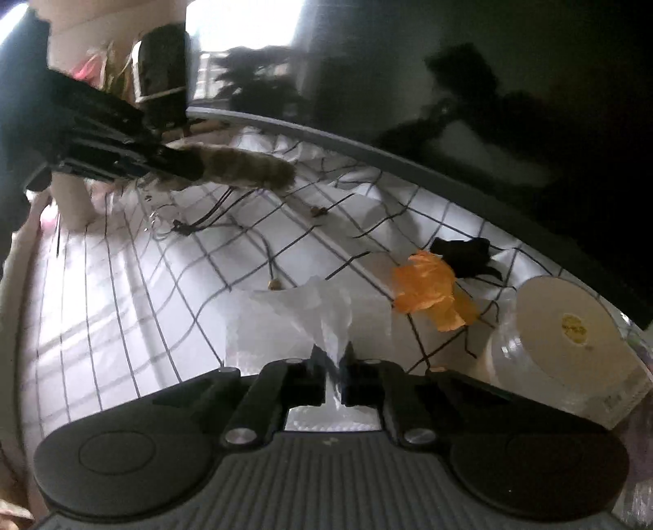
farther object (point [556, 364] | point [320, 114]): Point [320, 114].
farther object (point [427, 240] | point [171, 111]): Point [171, 111].
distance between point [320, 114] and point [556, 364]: 27 cm.
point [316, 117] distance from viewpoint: 26 cm.
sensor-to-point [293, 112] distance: 28 cm.
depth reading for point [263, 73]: 28 cm.
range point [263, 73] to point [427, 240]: 26 cm.
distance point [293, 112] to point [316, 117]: 3 cm.
